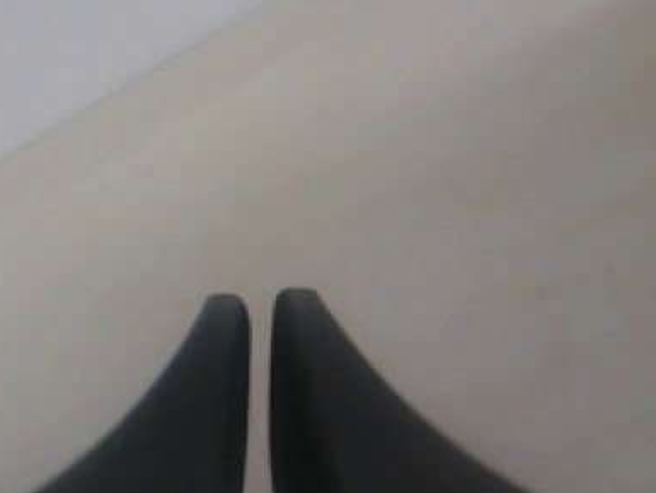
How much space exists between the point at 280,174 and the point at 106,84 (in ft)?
0.989

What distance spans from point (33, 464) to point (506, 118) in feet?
0.979

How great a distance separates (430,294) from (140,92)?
0.412 meters

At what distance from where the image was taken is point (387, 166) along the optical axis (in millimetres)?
446

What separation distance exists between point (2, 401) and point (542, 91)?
13.60 inches

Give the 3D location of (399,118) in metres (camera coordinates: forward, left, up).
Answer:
(0.469, -0.040, 0.071)

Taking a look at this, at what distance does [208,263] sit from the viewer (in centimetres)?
47.5

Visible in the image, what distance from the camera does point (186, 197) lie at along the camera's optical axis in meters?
0.539

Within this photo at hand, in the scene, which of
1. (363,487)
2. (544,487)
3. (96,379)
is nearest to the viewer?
(363,487)

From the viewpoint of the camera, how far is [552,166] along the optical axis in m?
0.384

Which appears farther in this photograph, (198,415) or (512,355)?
(512,355)

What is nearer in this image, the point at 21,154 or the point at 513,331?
the point at 513,331

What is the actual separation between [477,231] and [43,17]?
1.496 feet

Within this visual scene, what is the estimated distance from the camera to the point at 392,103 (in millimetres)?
482

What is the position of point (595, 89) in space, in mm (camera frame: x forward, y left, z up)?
(403, -125, 74)

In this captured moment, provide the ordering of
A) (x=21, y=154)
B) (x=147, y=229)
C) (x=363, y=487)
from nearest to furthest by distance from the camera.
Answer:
(x=363, y=487), (x=147, y=229), (x=21, y=154)

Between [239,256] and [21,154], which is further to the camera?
[21,154]

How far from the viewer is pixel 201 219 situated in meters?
0.509

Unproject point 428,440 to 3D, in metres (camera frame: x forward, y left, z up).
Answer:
(0.079, -0.009, -0.017)

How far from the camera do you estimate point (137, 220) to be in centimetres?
55.3

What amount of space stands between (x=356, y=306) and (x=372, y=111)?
14.4 cm

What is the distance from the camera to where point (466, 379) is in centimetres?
33.9

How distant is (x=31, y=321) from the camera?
530mm
